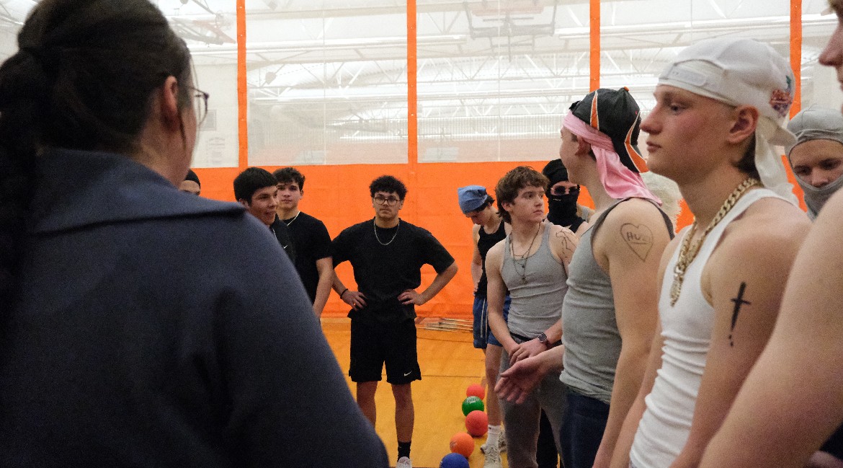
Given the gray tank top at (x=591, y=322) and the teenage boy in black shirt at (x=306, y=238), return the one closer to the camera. The gray tank top, I think.
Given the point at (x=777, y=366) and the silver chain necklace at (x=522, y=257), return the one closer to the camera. The point at (x=777, y=366), I think.
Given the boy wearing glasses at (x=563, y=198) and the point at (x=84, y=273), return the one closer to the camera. The point at (x=84, y=273), I think.
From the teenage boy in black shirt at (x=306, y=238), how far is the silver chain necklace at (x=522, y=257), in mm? Approximately 1216 millimetres.
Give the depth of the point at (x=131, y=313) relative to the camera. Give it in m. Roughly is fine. Somewhere near 1.33 metres.
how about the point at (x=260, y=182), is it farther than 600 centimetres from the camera nope
